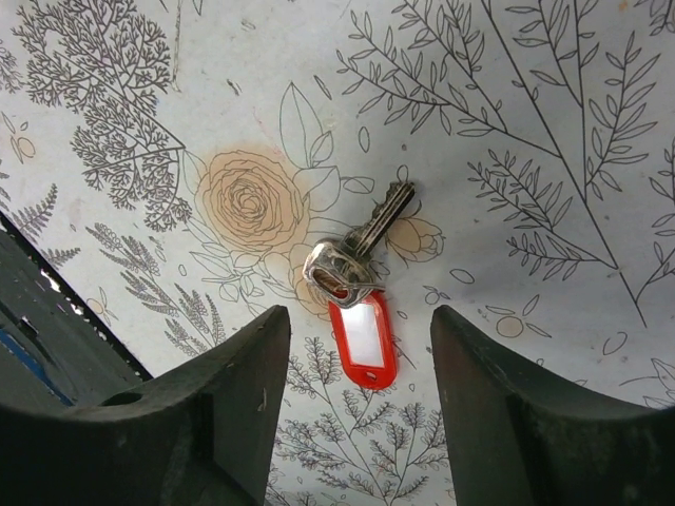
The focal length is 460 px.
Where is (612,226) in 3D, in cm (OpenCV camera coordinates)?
(7.9, -0.8, 12.7)

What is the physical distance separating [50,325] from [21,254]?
40mm

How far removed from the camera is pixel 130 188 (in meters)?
0.171

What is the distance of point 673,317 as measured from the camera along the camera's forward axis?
0.442 feet

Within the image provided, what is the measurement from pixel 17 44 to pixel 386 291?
147 millimetres

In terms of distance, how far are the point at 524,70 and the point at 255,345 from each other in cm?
9.5

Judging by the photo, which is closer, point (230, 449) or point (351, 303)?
point (230, 449)

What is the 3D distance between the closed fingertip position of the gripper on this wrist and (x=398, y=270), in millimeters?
20

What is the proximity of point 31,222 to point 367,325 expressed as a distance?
0.147m

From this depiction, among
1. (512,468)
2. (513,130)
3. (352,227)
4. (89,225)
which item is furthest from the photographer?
(89,225)

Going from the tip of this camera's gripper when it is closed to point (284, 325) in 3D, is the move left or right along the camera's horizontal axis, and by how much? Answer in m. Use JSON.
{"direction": "left", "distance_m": 0.023}

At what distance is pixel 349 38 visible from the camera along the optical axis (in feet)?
0.403

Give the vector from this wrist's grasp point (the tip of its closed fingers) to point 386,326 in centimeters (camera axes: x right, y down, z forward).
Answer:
(1.1, 0.7, 1.6)

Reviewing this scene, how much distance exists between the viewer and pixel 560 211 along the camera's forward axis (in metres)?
0.129

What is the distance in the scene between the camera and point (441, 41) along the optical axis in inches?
4.59

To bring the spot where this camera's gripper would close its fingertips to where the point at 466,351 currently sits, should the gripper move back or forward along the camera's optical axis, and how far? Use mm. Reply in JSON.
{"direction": "back", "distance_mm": 51}

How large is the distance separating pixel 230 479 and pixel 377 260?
0.088m

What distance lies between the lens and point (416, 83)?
124 millimetres

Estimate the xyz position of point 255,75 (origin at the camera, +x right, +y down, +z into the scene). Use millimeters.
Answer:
(-24, -52, 136)

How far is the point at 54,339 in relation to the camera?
0.760ft

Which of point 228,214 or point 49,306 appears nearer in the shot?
point 228,214

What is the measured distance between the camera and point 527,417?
0.061m

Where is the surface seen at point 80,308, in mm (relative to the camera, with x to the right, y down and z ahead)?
(-118, 26, 215)

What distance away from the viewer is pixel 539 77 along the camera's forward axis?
114mm

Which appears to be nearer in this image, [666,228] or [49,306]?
[666,228]

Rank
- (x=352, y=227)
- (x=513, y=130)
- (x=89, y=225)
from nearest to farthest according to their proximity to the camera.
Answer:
(x=513, y=130)
(x=352, y=227)
(x=89, y=225)
